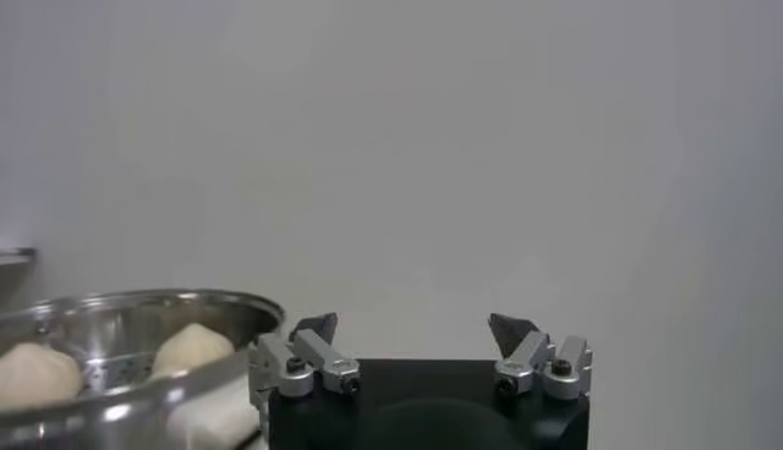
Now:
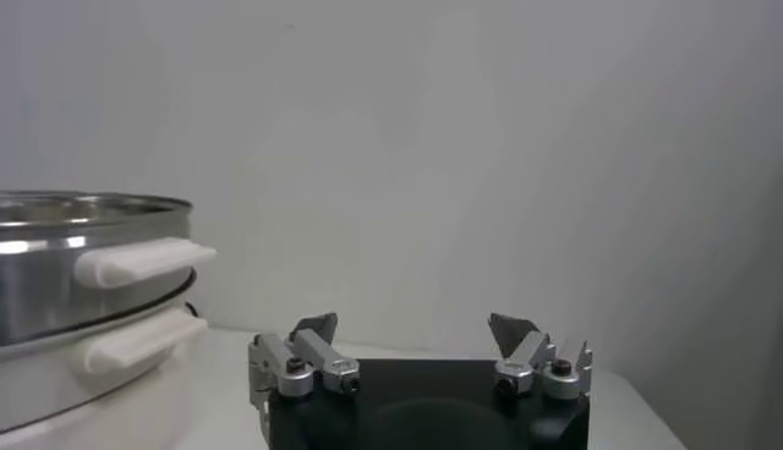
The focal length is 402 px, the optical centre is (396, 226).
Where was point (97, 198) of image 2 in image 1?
[196, 296]
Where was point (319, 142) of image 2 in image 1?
[415, 220]
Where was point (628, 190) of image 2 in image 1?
out of view
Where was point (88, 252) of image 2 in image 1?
[182, 408]
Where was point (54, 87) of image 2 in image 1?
[172, 175]
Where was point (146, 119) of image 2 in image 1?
[247, 200]
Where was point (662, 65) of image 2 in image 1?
out of view
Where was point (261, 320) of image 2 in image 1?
hidden
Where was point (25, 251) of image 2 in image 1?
[120, 419]
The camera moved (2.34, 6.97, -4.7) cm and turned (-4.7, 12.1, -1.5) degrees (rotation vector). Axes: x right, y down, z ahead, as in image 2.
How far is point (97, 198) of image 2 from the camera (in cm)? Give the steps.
Same point in image 1: (196, 296)
Lens distortion: small
Without the rotation = (196, 296) rotated by (4.7, -12.1, 1.5) degrees = (77, 263)
Parallax in y = 263 - 198 = 65 px
Pixels from centre = 263 - 226 = 37 px
Depth = (focal length · move down - pixels from centre · move ahead) / parallax = (402 · 6.97 - 37 · (-4.7)) / 65 = (2801.94 - (-173.9)) / 65 = 2975.84 / 65 = 45.8 cm
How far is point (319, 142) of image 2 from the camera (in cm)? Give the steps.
Same point in image 1: (415, 220)
Lens distortion: small
Without the rotation = (415, 220) rotated by (4.7, -12.1, 1.5) degrees = (330, 186)
Parallax in y = 186 - 142 = 44 px
Pixels from centre = 186 - 226 = -40 px
Depth = (focal length · move down - pixels from centre · move ahead) / parallax = (402 · 6.97 - (-40) · (-4.7)) / 44 = (2801.94 - 188) / 44 = 2613.94 / 44 = 59.4 cm
